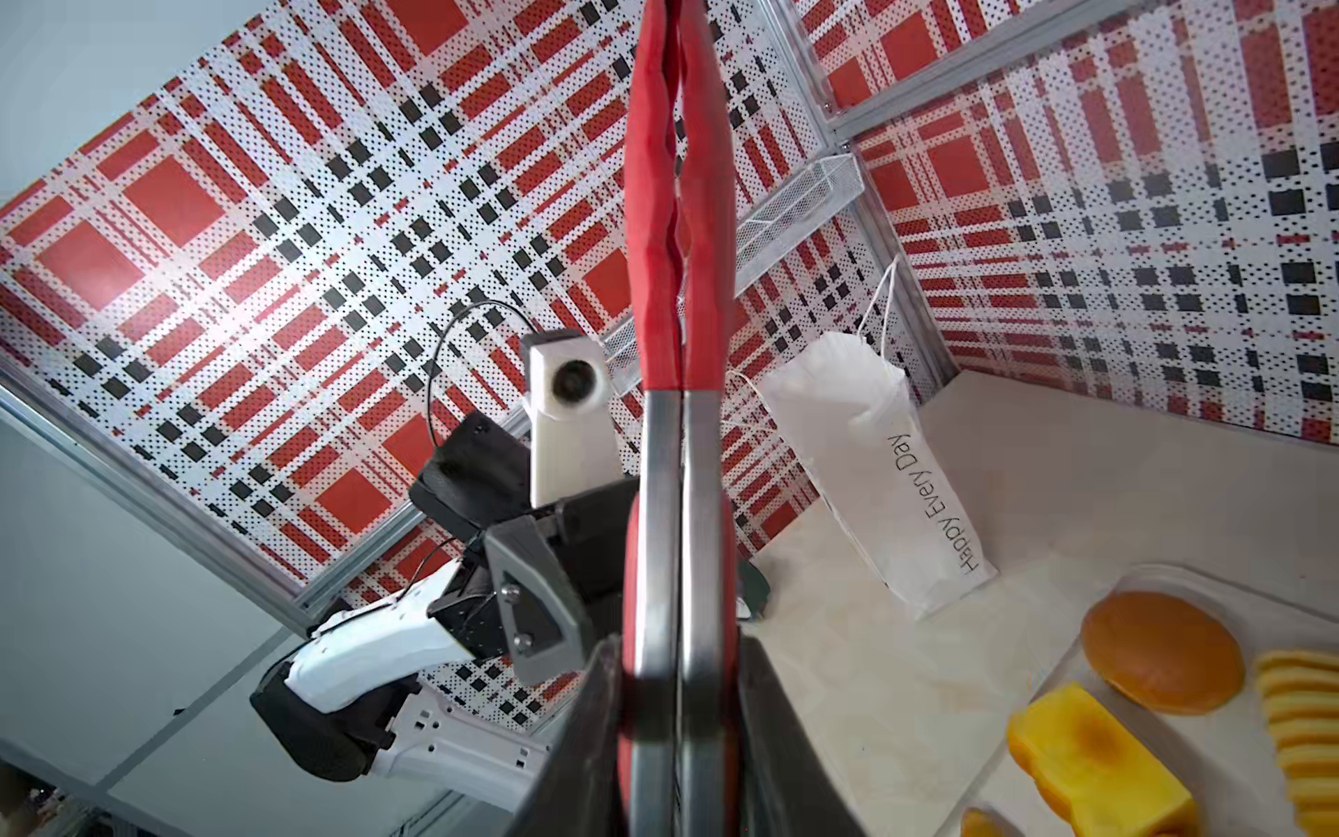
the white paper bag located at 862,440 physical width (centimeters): 11
